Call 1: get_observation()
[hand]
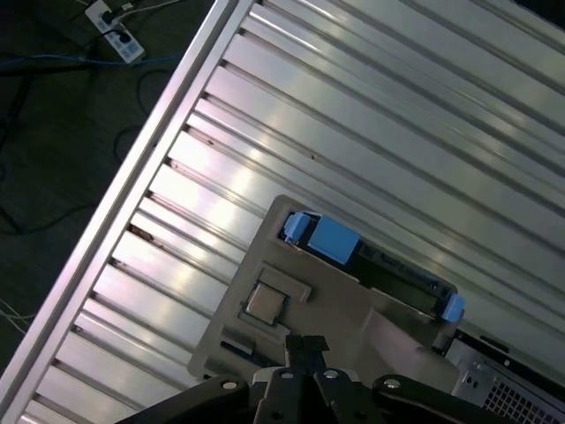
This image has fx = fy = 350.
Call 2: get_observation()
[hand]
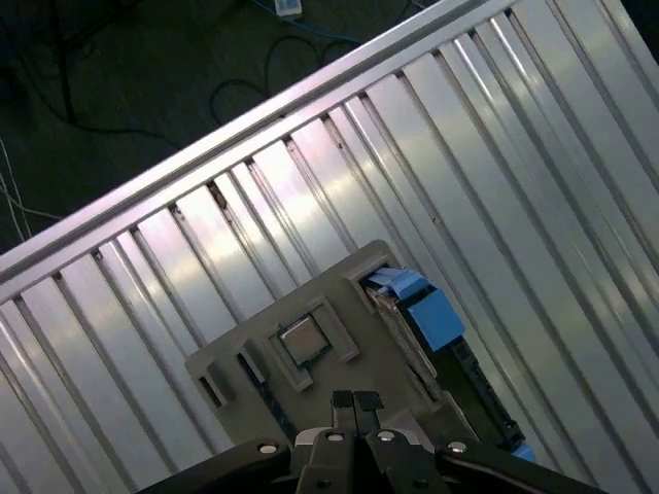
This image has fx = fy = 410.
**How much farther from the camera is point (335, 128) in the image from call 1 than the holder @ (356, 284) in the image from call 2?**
5.2 cm

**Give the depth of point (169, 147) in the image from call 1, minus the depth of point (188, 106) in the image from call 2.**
-81.9 cm

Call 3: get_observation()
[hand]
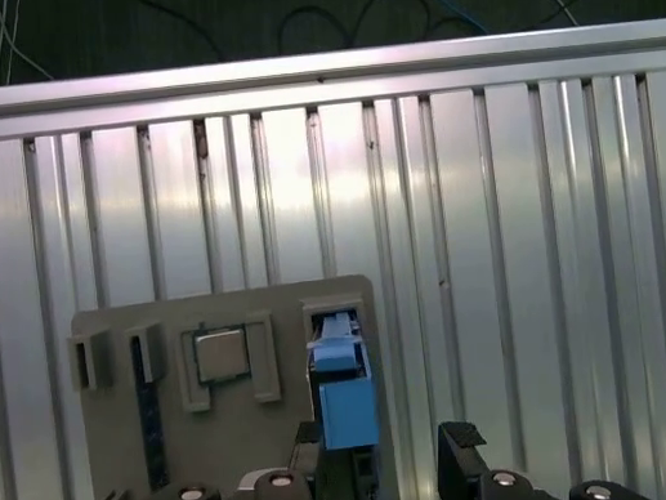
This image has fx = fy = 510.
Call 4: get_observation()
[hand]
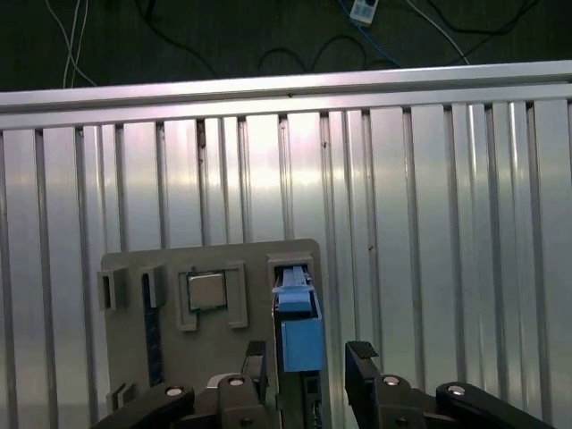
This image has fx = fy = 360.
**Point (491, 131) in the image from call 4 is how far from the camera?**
about 34.2 cm

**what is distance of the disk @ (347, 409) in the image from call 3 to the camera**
about 19.9 cm

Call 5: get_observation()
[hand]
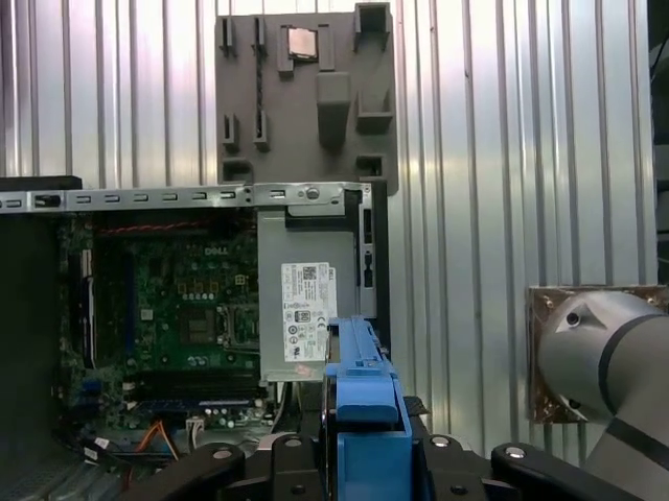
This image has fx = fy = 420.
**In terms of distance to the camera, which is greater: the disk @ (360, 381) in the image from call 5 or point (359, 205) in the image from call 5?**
point (359, 205) in the image from call 5

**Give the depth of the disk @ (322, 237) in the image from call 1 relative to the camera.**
about 21.0 cm

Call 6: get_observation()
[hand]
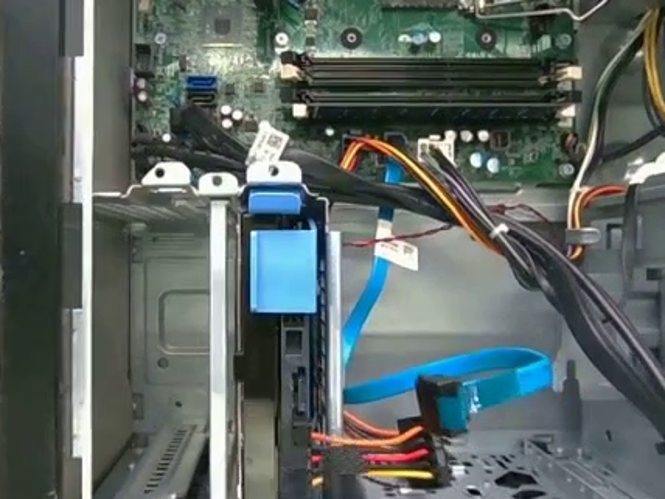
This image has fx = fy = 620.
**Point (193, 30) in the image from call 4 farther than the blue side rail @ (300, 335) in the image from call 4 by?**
about 99.8 cm

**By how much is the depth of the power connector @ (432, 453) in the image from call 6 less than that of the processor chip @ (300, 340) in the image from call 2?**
13.9 cm

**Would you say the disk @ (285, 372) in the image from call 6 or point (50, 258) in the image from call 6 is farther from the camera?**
the disk @ (285, 372) in the image from call 6

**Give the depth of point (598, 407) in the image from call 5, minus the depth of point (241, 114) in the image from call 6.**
8.4 cm

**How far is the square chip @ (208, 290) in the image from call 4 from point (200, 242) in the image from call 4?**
about 4.7 cm

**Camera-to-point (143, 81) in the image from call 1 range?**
about 118.3 cm

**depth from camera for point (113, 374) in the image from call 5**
about 46.7 cm

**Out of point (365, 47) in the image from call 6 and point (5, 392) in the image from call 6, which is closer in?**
point (5, 392) in the image from call 6

